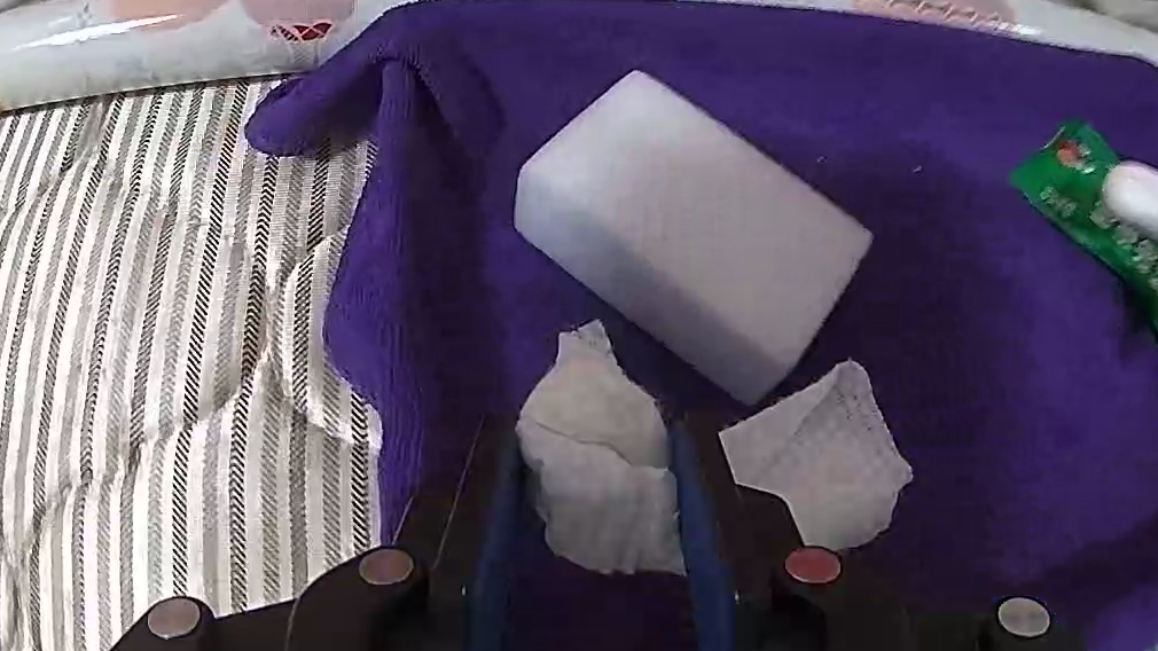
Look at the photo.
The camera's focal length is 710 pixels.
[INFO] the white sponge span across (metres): 0.06
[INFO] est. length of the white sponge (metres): 0.08
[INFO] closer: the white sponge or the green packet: white sponge
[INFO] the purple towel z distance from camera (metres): 0.18
